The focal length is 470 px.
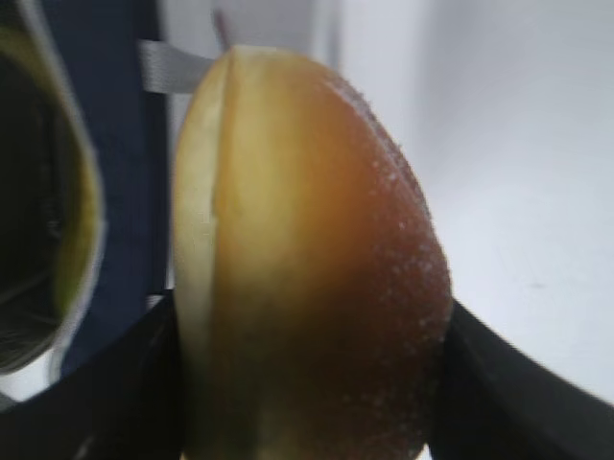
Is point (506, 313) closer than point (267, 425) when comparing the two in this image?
No

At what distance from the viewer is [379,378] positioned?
0.275 feet

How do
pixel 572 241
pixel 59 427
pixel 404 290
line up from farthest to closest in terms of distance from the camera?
pixel 572 241, pixel 404 290, pixel 59 427

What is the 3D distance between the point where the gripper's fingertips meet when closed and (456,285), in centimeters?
23.0

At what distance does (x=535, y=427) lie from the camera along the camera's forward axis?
6.1 cm

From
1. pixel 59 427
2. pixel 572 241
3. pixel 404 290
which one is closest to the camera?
pixel 59 427

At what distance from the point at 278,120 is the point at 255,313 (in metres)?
0.031

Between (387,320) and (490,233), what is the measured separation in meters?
0.253

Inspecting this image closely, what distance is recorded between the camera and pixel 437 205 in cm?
32.5

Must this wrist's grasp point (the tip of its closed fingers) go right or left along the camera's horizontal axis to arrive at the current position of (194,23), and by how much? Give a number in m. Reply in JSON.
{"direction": "left", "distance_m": 0.079}

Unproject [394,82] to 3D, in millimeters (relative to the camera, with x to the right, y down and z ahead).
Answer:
(59, -90, 328)

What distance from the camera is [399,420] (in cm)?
8.9

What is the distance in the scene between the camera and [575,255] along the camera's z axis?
293mm

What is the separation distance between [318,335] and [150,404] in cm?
3.0

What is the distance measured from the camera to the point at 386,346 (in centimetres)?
8.3

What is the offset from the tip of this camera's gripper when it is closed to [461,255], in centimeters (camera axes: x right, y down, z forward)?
(10.5, 0.4, 20.1)

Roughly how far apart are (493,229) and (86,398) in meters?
0.287

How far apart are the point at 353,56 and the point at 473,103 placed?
0.091 metres

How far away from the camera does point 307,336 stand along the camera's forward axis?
77 mm

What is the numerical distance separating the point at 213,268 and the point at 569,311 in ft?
0.950

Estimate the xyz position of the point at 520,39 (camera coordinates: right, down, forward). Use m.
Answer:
(0.130, -0.106, 0.292)

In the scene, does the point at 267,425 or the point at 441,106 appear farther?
the point at 441,106

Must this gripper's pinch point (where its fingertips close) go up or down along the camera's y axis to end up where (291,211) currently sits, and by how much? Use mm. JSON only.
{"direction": "up", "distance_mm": 26}

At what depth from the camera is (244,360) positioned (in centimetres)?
7.7

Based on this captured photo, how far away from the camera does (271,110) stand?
7.4 centimetres

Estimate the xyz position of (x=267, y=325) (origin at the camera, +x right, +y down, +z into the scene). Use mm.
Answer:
(-7, 18, 76)
